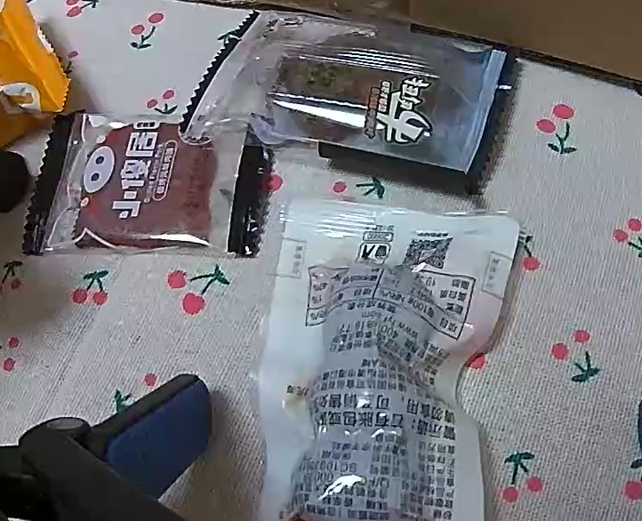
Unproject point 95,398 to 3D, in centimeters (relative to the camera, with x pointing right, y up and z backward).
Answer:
(-5.9, -3.5, -16.1)

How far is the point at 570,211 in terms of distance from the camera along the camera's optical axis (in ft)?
0.562

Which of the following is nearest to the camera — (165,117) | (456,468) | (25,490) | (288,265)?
(25,490)

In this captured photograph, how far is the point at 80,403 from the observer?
0.161 metres

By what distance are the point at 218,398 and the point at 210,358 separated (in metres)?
0.011

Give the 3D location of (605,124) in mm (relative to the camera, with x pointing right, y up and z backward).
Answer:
(85, 41, -184)

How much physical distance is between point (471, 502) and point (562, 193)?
90 millimetres

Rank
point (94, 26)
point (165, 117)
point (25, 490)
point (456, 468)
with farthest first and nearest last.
point (94, 26), point (165, 117), point (456, 468), point (25, 490)

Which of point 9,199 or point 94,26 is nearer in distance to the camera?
point 9,199

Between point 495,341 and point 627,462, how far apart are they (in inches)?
1.72

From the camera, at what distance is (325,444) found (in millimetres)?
134

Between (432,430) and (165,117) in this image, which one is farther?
(165,117)

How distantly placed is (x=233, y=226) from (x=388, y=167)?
4.6 cm

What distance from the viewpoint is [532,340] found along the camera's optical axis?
0.510 feet

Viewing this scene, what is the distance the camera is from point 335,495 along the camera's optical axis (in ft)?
0.418

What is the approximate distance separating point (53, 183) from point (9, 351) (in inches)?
2.07

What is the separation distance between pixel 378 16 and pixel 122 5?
10.3cm

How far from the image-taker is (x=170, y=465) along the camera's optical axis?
0.391 feet

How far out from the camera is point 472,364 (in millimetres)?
154

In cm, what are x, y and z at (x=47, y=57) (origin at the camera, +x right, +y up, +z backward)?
(-9.1, 6.4, -19.6)

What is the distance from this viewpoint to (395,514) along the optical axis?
12.4cm

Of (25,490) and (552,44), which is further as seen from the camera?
(552,44)

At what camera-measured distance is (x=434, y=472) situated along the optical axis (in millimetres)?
130
